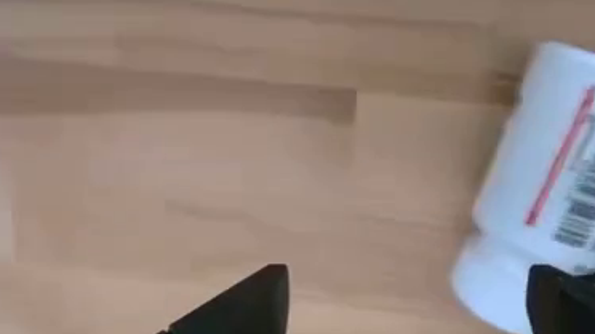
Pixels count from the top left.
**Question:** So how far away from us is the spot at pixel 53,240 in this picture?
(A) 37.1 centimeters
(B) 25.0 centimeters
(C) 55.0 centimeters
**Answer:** (B)

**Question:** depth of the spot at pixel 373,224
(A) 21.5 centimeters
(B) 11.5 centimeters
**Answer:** (A)

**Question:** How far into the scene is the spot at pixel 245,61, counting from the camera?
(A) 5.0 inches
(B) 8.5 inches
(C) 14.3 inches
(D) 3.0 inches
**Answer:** (B)

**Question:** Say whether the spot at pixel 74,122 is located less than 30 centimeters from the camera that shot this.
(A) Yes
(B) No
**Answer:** (A)

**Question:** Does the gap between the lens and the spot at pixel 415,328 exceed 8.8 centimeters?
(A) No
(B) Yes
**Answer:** (B)

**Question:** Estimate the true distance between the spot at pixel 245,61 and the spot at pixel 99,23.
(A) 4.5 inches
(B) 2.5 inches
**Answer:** (B)

